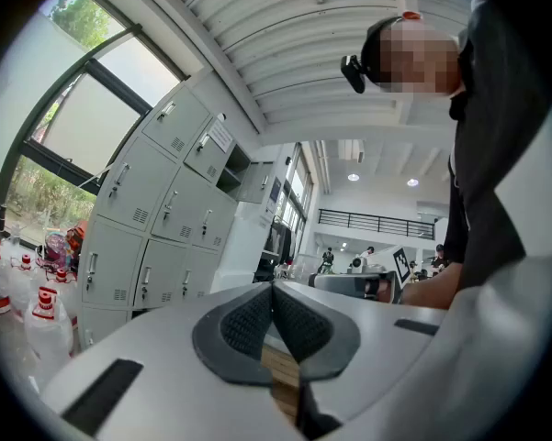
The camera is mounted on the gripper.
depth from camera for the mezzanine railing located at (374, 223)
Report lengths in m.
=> 5.64 m
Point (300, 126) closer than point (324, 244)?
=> yep
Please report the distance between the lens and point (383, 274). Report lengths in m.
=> 0.16 m
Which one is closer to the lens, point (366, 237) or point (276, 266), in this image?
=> point (276, 266)
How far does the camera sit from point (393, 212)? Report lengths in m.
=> 5.24 m
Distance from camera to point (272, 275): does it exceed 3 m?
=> nope
